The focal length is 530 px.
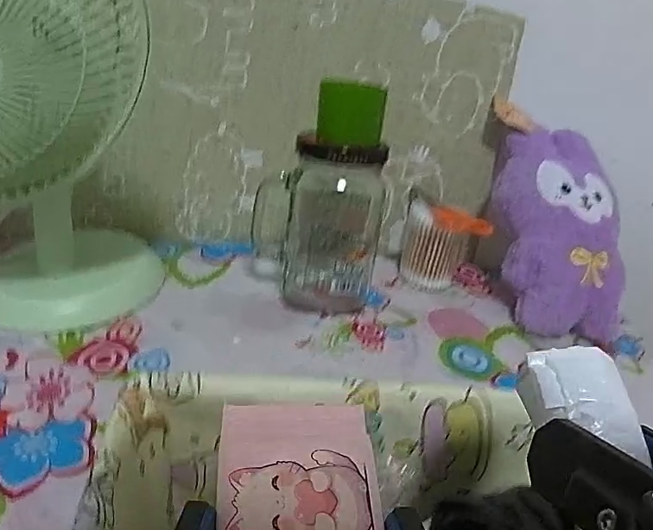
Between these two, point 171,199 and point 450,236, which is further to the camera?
point 171,199

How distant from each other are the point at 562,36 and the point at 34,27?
1.589 feet

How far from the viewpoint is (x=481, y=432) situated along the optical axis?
20.2cm

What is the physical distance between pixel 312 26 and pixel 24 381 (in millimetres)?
395

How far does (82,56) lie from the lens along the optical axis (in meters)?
0.27

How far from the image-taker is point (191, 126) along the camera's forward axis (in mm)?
506

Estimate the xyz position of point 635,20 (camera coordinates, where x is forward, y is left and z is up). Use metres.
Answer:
(0.480, -0.341, 0.295)

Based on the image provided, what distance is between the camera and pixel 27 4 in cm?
24.3

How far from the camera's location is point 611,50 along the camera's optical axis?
1.628 feet

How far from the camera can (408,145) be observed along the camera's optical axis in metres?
0.53

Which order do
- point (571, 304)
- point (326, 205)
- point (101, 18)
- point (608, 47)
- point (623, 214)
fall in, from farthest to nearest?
point (623, 214) → point (608, 47) → point (571, 304) → point (326, 205) → point (101, 18)

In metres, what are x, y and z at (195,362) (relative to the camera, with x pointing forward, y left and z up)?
(0.358, 0.091, -0.067)

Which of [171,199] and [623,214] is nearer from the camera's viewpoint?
[171,199]

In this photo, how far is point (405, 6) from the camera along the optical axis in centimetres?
47.3

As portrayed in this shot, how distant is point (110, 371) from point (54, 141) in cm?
16.0

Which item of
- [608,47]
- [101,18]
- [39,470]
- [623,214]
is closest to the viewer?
[39,470]

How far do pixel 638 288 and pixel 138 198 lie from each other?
0.62 metres

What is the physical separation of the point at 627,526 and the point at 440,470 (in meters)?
0.14

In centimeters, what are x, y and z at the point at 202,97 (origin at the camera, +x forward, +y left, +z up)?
(49.5, 11.7, 16.7)

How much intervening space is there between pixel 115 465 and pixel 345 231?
0.29 meters

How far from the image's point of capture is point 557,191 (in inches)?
18.27

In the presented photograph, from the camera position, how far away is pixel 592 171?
0.49 meters

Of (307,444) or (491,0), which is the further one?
(491,0)
